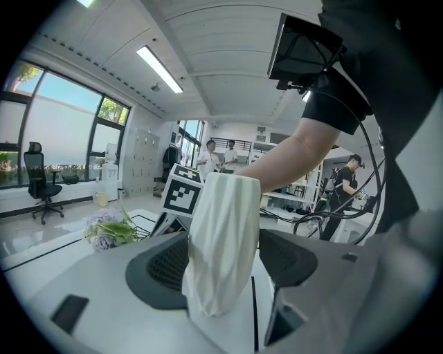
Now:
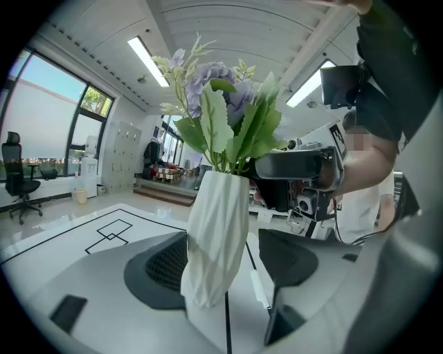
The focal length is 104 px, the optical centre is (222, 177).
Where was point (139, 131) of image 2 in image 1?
[157, 137]
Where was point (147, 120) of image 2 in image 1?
[164, 126]
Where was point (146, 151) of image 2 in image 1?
[165, 156]
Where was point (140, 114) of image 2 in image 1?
[157, 121]
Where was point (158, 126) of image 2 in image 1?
[175, 132]
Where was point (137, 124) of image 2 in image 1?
[154, 130]
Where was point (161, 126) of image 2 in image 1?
[178, 131]
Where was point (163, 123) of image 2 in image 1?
[180, 128]
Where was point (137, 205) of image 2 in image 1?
[157, 207]
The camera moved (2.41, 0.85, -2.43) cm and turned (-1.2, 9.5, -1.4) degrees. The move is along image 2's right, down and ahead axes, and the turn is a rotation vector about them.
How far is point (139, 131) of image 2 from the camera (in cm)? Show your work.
Match in image 1: (157, 137)
Lens distortion: too large to triangulate
Depth by eye ≈ 235.2 cm
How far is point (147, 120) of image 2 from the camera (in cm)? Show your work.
Match in image 1: (164, 126)
Lens distortion: too large to triangulate
Depth by eye ≈ 297.2 cm
